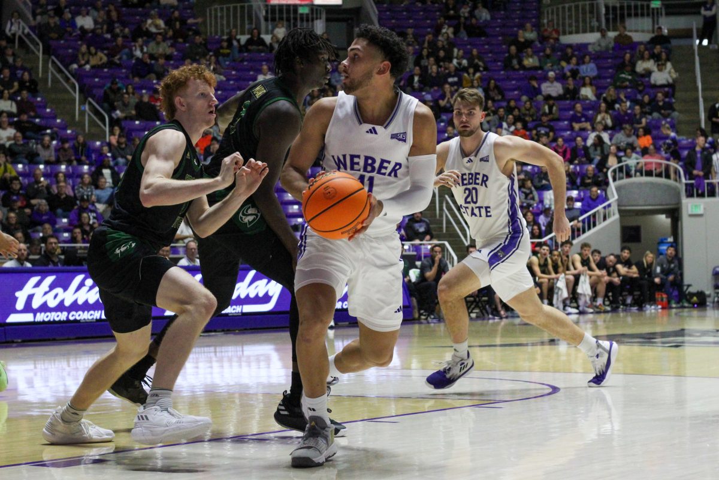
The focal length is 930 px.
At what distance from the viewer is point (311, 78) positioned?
5.07 m

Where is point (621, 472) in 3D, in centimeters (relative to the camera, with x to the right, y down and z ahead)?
(98, 86, 347)

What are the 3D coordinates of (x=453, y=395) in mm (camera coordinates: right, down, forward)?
(609, 1010, 6066)

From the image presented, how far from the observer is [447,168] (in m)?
7.04

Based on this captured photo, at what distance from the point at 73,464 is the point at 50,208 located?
43.1ft

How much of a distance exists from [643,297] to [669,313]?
2.18 meters

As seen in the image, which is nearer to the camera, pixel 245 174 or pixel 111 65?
pixel 245 174

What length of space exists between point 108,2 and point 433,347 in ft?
59.1

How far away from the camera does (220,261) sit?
5059 mm

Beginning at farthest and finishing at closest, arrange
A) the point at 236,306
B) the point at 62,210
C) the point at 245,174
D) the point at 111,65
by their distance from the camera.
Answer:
1. the point at 111,65
2. the point at 62,210
3. the point at 236,306
4. the point at 245,174

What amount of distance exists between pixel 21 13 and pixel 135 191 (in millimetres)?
21815

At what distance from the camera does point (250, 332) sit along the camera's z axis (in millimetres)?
13578

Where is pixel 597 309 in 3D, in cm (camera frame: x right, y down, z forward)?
(468, 137, 1833)

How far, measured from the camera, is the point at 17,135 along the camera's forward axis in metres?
17.6

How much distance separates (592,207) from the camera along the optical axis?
67.2ft

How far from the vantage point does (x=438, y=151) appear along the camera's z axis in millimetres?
6996

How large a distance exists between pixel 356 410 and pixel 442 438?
111 cm

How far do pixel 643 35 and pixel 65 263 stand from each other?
19.5 m

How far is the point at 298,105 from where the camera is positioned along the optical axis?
5004 mm

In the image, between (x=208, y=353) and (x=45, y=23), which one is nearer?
(x=208, y=353)

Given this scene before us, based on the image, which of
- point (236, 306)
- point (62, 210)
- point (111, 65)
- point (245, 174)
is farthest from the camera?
point (111, 65)

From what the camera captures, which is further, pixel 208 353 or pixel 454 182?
pixel 208 353

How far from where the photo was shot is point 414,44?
25.3 m
